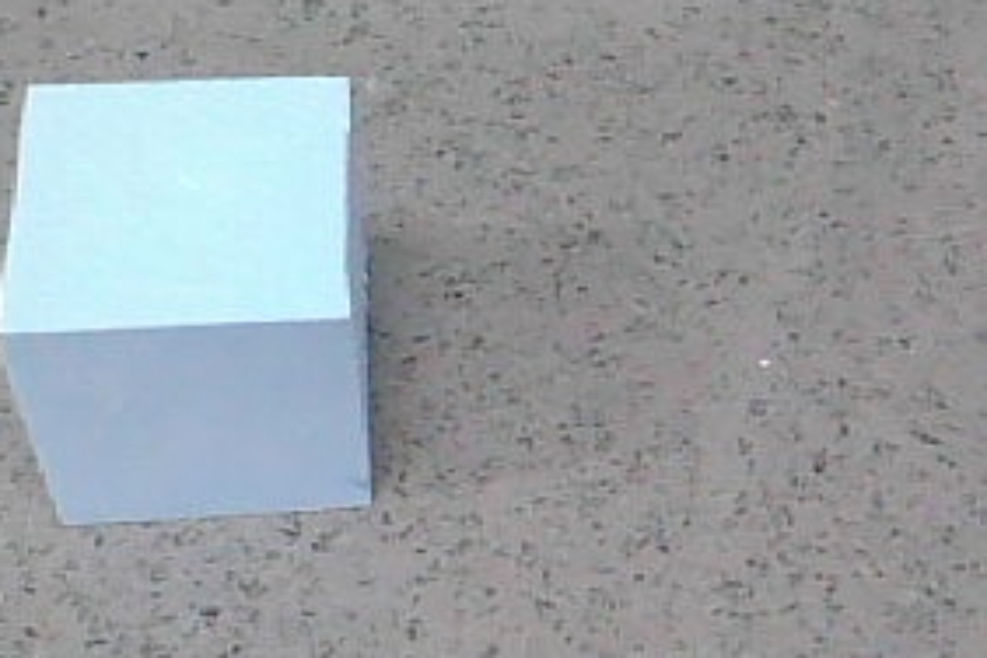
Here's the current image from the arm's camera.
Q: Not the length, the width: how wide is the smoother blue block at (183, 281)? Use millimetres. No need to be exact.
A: Best guess: 60 millimeters.
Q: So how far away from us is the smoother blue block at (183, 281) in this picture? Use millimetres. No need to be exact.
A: I'd estimate 297 millimeters.
